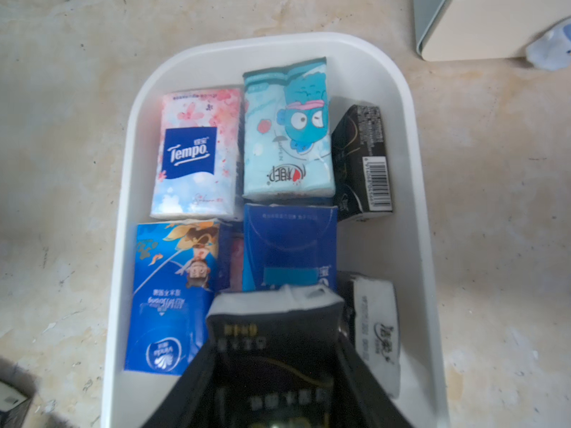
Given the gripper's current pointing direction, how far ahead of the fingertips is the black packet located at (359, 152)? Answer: around 8.1 centimeters
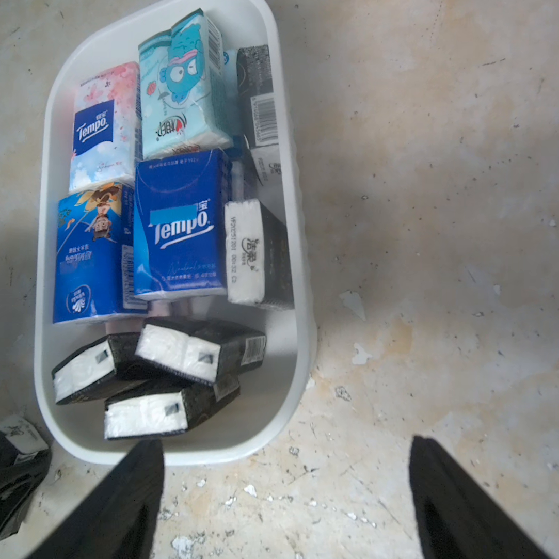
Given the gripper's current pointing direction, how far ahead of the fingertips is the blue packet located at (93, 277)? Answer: around 10.7 centimeters
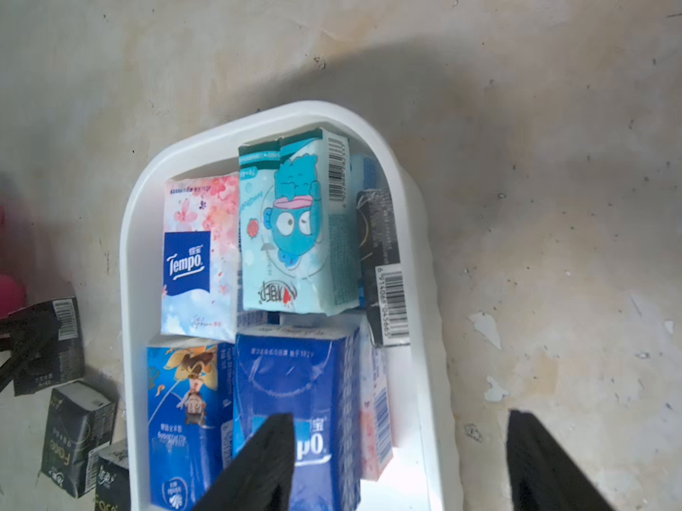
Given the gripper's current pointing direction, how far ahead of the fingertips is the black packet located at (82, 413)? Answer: around 12.0 centimeters
